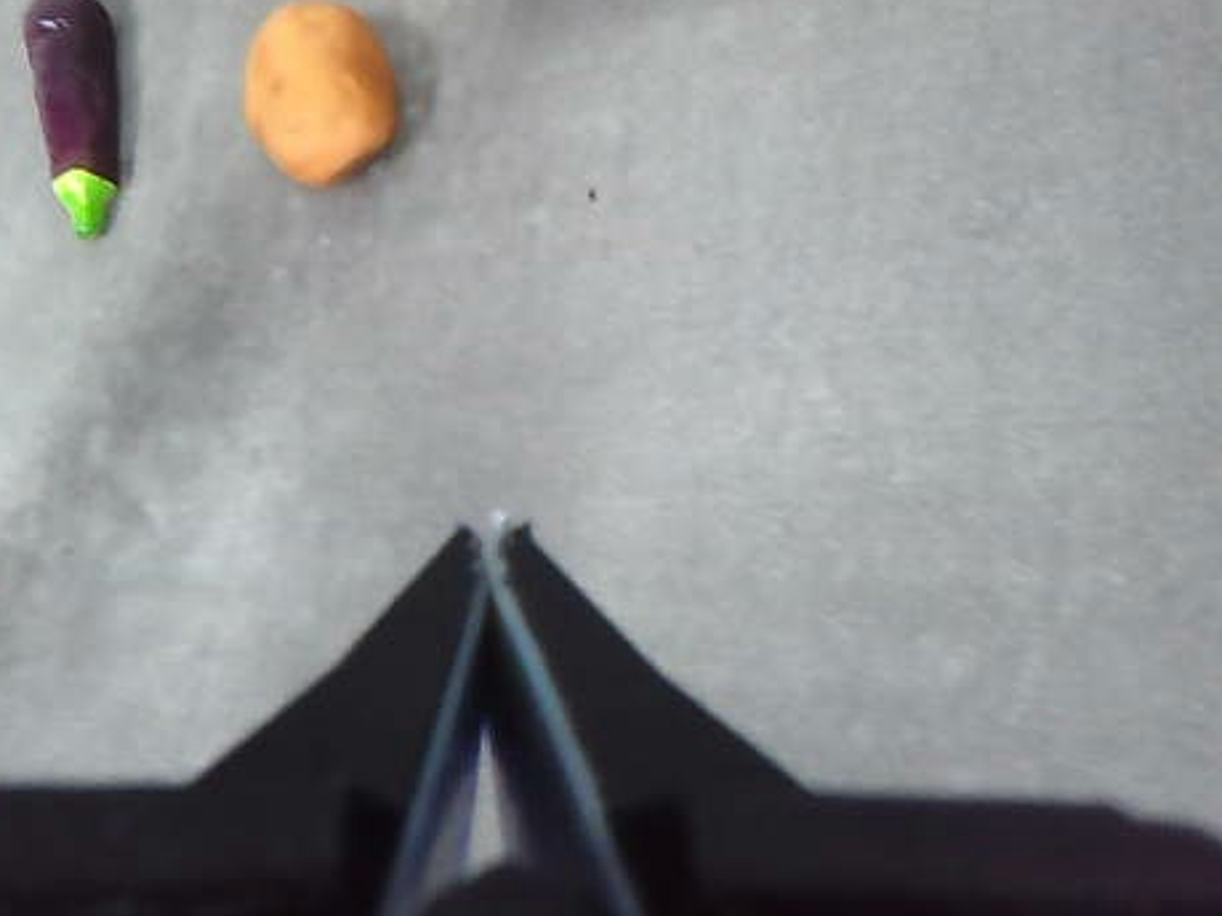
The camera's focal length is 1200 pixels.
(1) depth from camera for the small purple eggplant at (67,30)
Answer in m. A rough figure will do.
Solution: About 0.63 m
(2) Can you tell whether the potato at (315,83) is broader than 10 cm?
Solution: No
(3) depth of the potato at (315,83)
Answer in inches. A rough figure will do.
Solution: About 19 in
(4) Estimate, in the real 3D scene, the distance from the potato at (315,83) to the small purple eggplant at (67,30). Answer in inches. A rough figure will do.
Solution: About 9 in
